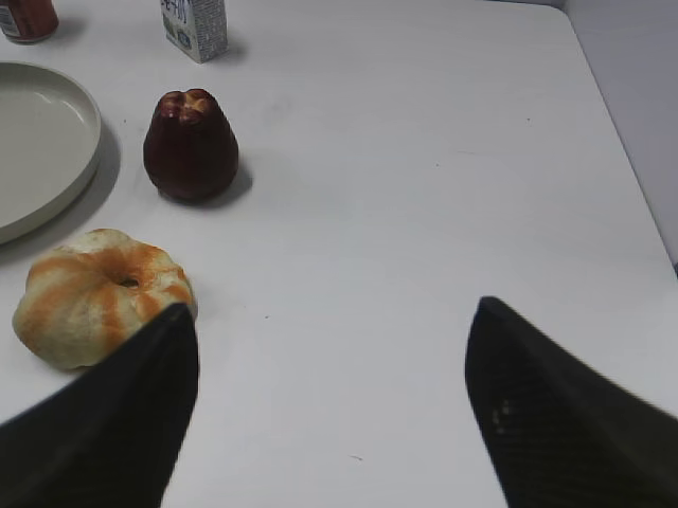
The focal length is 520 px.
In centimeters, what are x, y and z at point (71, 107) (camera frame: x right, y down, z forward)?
(-24.1, -11.4, 46.8)

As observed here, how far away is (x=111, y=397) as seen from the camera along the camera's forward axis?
3.10 inches

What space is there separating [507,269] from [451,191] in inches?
3.27

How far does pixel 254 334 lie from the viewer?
1.153 feet

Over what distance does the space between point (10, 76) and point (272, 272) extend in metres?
0.317

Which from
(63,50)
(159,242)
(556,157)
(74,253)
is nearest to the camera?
(74,253)

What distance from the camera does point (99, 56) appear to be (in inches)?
20.62

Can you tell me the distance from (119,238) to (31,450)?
0.326m

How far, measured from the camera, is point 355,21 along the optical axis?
575 millimetres

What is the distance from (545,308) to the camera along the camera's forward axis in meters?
0.371

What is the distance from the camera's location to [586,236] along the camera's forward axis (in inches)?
16.13

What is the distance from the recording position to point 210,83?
1.659 feet

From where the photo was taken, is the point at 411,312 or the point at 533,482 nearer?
the point at 533,482

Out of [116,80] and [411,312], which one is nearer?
[411,312]

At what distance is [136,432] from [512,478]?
0.070 meters

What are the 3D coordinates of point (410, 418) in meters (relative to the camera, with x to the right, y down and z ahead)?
(0.043, 0.114, 0.322)

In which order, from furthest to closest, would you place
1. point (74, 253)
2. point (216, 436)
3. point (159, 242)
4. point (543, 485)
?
point (159, 242) > point (74, 253) > point (216, 436) > point (543, 485)

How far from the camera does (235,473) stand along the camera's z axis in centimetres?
30.0

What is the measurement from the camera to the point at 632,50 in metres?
0.487

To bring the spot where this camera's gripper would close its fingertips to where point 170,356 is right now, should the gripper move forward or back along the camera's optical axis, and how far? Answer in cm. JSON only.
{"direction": "back", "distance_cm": 2.3}

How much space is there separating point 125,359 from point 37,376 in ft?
0.956

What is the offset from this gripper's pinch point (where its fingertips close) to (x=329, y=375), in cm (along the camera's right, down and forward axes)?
(-0.6, 6.6, 21.5)

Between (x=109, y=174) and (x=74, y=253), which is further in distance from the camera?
(x=109, y=174)

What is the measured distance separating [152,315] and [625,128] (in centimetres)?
43.8

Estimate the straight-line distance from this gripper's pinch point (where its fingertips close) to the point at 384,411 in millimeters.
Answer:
222

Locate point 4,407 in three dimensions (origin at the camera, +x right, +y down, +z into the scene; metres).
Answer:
(-0.204, 0.105, 0.317)

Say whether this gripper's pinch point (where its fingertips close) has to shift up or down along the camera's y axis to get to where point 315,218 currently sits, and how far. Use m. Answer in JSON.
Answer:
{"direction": "up", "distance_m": 0.038}
